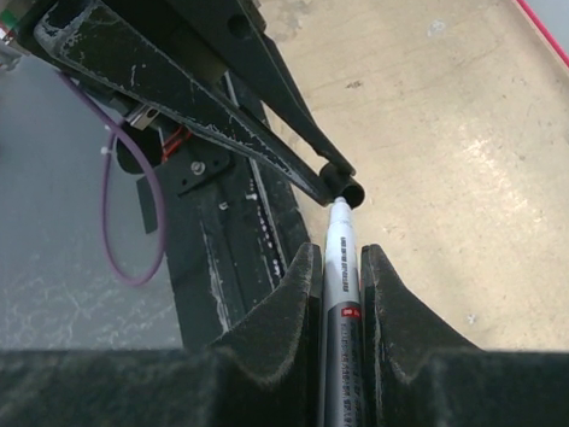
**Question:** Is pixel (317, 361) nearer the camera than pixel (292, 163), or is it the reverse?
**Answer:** pixel (317, 361)

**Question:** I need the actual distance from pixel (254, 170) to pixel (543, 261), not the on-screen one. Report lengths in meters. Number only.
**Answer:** 0.269

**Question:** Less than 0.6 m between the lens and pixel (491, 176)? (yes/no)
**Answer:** yes

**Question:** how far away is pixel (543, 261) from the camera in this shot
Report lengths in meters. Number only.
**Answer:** 0.347

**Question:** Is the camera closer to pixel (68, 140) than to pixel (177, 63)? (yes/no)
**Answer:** no

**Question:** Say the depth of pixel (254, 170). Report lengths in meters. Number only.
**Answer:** 0.502

